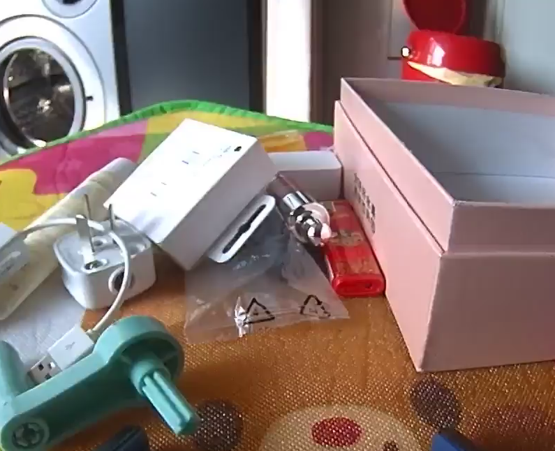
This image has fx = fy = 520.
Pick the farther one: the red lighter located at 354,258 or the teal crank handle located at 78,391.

red lighter

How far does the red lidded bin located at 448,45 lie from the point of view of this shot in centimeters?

109.3

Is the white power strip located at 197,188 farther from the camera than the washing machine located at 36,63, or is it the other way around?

washing machine

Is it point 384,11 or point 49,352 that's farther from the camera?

point 384,11

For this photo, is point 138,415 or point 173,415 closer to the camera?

point 173,415

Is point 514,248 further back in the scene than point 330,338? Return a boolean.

false

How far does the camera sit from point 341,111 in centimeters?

31.7

